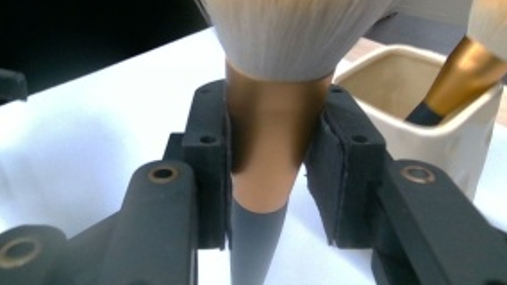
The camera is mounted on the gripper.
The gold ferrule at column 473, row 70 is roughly 25 mm across.
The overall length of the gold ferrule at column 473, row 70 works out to 43 mm.
